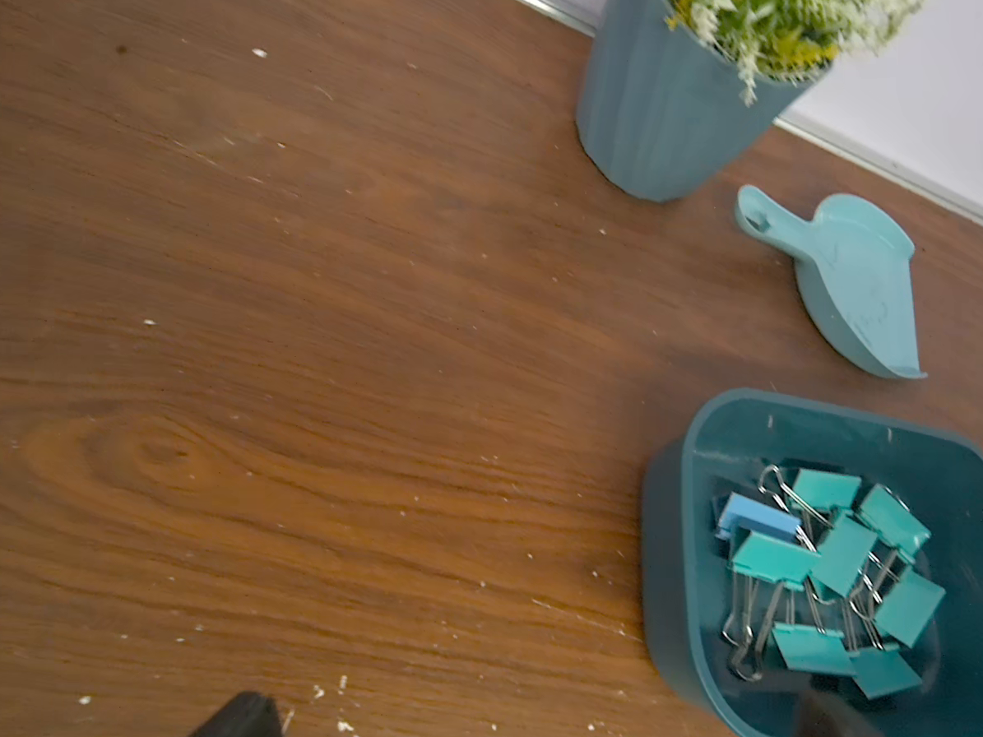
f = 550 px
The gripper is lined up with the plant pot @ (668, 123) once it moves 8.6 cm right and 6.5 cm up.
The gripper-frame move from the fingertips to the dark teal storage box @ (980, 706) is 26.9 cm right, 22.2 cm down and 14.8 cm forward.
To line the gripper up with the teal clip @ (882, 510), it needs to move 24.2 cm right.
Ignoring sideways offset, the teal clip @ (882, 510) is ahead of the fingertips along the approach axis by 23.7 cm.
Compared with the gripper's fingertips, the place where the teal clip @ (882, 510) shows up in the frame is higher.
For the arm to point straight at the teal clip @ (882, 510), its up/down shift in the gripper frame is 15.8 cm down.
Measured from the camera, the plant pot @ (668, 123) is 33.8 cm away.
